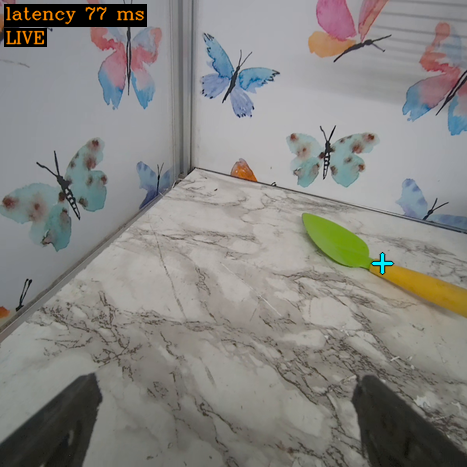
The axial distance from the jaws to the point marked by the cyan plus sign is 20.4 centimeters.
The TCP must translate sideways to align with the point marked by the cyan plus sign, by 19.2 centimeters to the right.
